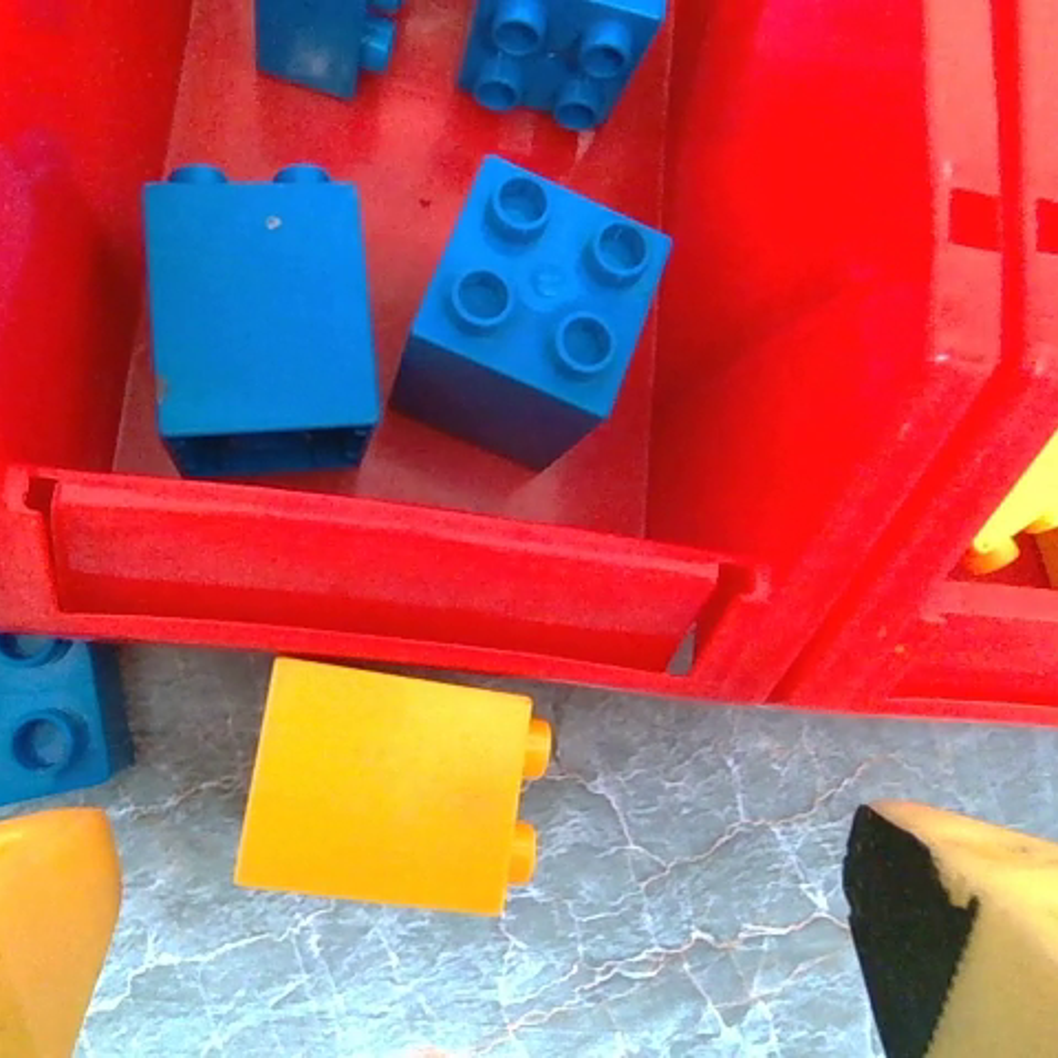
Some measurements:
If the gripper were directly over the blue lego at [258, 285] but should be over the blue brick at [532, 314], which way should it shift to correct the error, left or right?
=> right
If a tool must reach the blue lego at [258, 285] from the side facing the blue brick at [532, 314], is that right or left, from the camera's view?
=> right
